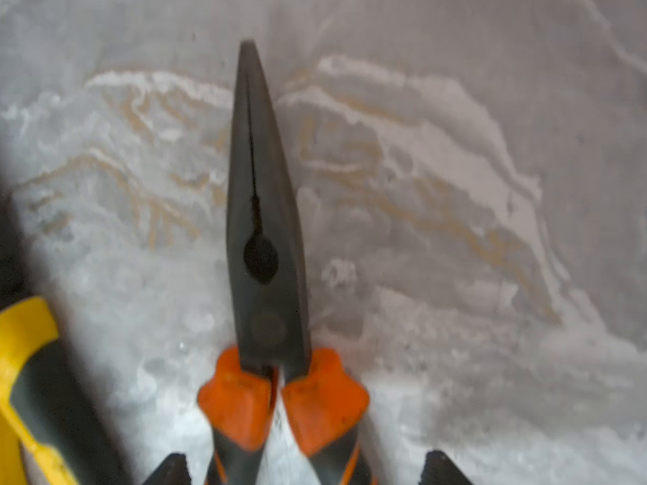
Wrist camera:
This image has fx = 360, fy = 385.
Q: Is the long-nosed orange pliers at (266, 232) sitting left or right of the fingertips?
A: Easy: left.
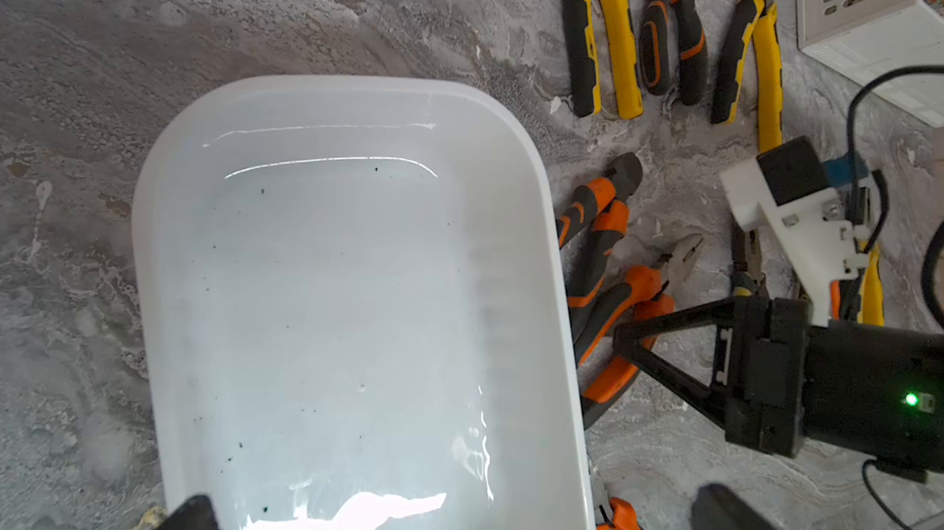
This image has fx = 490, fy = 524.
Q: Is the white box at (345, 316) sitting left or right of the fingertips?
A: Easy: left.
